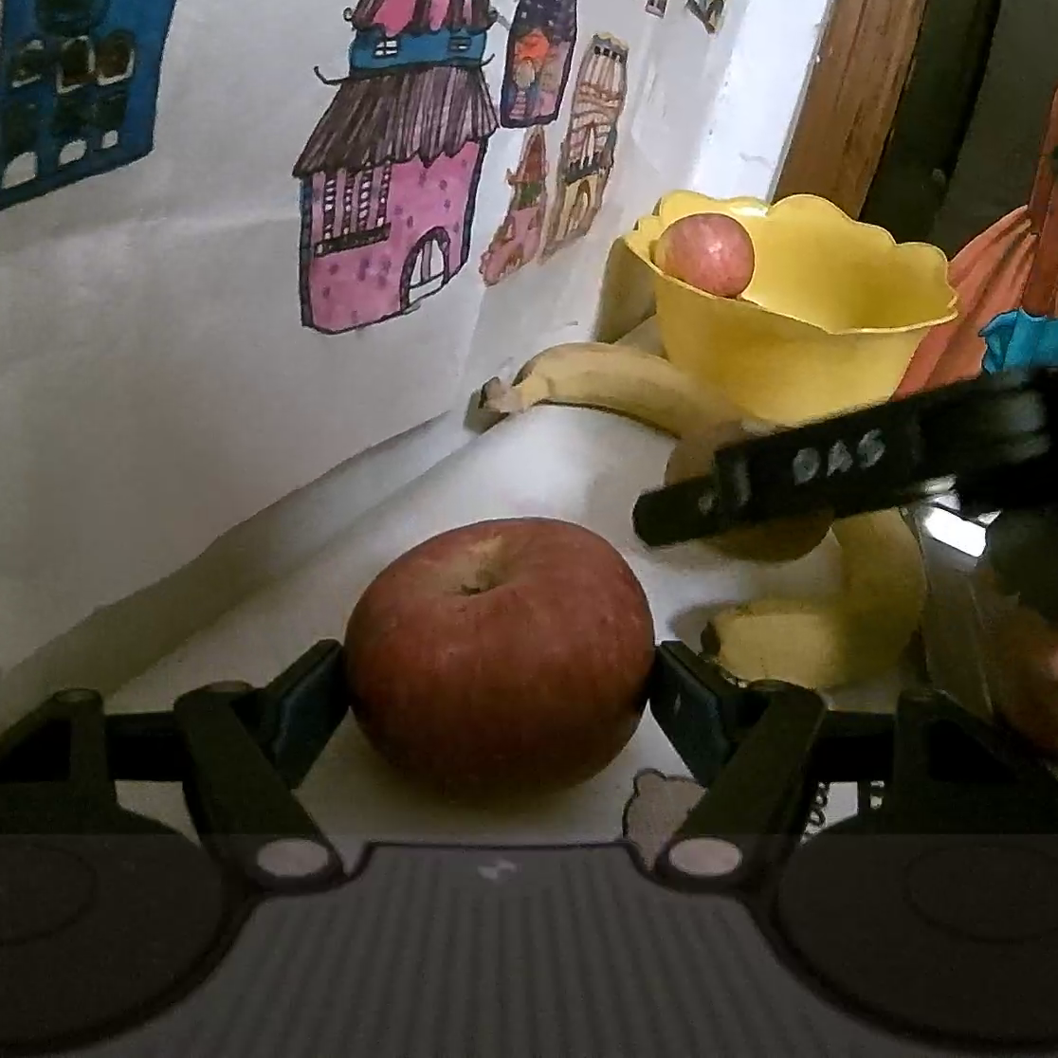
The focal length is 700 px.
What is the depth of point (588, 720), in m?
0.13
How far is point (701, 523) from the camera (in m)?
0.18
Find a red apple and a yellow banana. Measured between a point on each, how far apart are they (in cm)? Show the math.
Red apple: pixel (501, 648), depth ≈ 12.6 cm
Yellow banana: pixel (848, 636), depth ≈ 21.2 cm
Gap across the image ≈ 11.9 cm
Depth gap = 21.2 - 12.6 = 8.6 cm
Distance = √(gap across the image² + depth gap²) = √(11.9² + 8.6²) = 14.7 cm
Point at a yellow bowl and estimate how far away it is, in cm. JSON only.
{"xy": [837, 306], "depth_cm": 46.6}
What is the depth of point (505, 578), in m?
0.14
